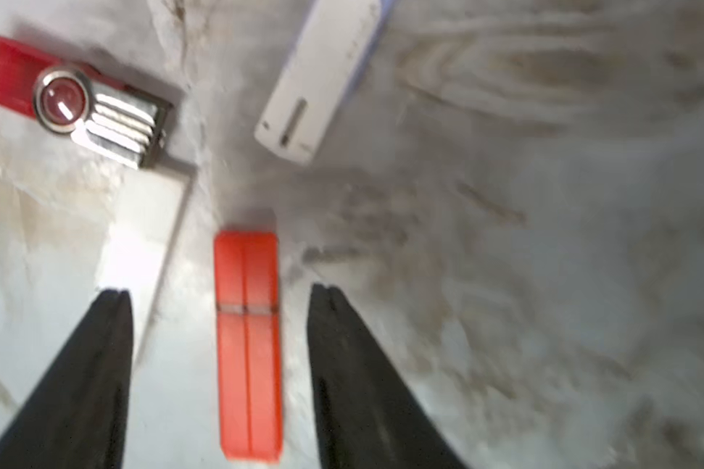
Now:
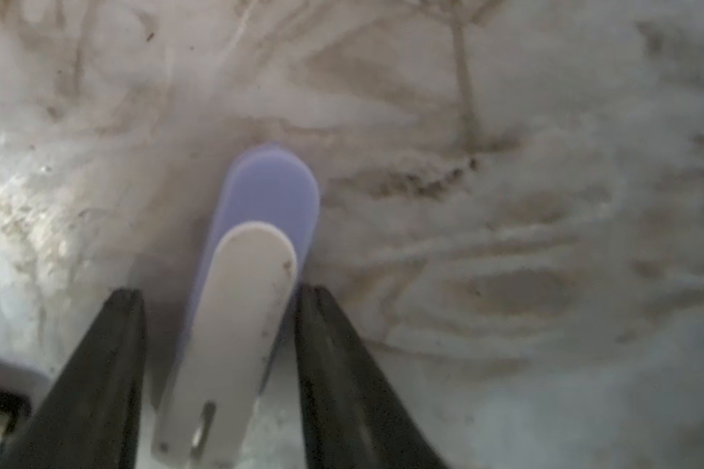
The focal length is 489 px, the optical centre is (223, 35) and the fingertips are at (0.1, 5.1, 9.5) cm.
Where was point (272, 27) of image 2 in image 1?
out of view
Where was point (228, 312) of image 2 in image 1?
[324, 37]
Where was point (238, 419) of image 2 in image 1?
[322, 116]
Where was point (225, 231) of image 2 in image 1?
out of view
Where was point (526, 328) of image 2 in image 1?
[563, 98]
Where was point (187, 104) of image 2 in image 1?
out of view
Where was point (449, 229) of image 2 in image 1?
[499, 10]
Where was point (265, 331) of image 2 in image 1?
[350, 54]
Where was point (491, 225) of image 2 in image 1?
[535, 10]
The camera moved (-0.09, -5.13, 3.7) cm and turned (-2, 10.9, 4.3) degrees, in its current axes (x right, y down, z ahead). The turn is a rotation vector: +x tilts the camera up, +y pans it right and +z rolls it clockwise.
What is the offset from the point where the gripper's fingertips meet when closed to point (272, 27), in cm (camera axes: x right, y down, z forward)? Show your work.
Same point in image 1: out of view, so can't triangulate
Depth: about 9.5 cm
Right of the camera = (x - centre x) * depth / focal length = (272 - 223) * 9.5 / 489 = 1.0 cm
Down from the camera = (y - centre y) * depth / focal length = (27 - 35) * 9.5 / 489 = -0.2 cm
From the fingertips = (right, down, depth) - fingertips = (1.0, -0.2, 9.5) - (0.1, 5.1, 9.5) = (0.9, -5.3, 0.0) cm
If I closed now, would that point be between the fingertips? no
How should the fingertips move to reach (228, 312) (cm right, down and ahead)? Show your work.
Same point in image 1: (324, 37)
Lens distortion: small
With the camera's turn undone = (324, 37) rotated by (2, -10.9, -4.3) degrees = (229, 16)
Parallax in y = 16 - 312 = -296 px
Pixels from centre = 16 - 35 = -19 px
Depth = (focal length * move down - pixels from centre * move ahead) / parallax = (489 * (-5.13) - (-19) * 3.7) / (-296) = (-2508.57 - (-70.3)) / (-296) = -2438.27 / (-296) = 8.2 cm
Right of the camera: about 0.1 cm
Down from the camera: about 4.3 cm
From the fingertips = (right, down, depth) - fingertips = (0.1, 4.3, 8.2) - (0.1, 5.1, 9.5) = (0.0, -0.8, -1.3) cm
If I closed now, would that point be between the fingertips? maybe
